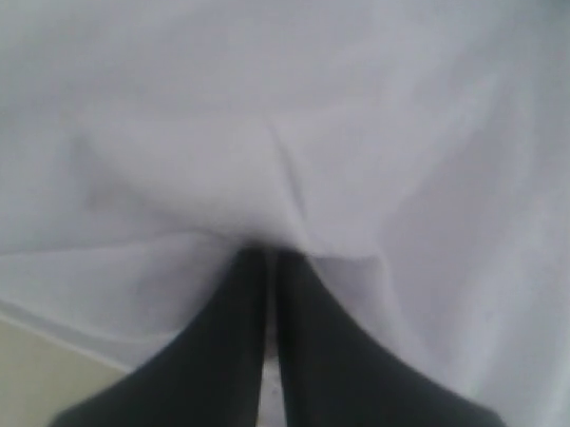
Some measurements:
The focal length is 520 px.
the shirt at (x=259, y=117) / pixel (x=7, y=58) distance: 0.058 metres.
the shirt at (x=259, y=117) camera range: 0.134 metres.
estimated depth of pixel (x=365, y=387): 0.072 metres.
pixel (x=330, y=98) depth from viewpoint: 0.141 metres.
